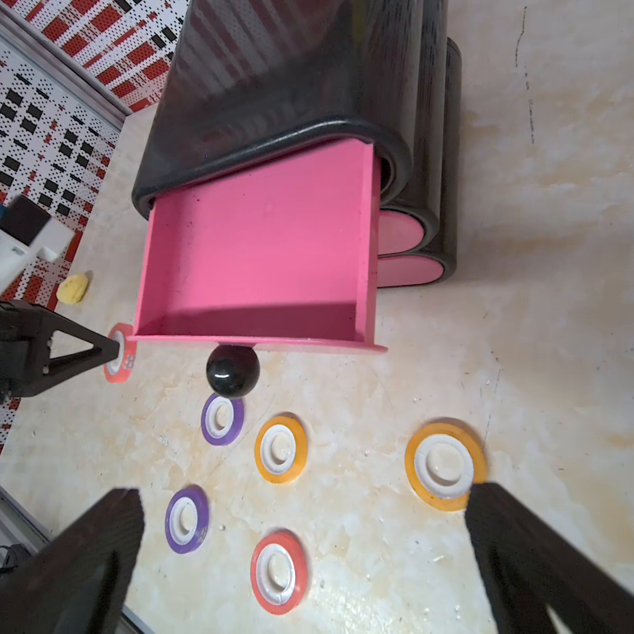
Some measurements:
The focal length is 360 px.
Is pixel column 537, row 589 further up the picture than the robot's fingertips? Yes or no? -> No
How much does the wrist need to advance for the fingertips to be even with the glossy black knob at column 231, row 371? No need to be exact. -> 10 centimeters
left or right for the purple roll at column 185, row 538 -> Left
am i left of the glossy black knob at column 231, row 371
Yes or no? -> No
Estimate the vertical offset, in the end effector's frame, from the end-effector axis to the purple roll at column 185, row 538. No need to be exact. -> Down by 27 centimeters
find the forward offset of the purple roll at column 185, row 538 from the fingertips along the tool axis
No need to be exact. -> 16 centimeters
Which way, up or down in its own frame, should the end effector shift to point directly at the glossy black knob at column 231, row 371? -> Down
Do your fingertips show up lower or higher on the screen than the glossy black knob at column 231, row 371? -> Lower
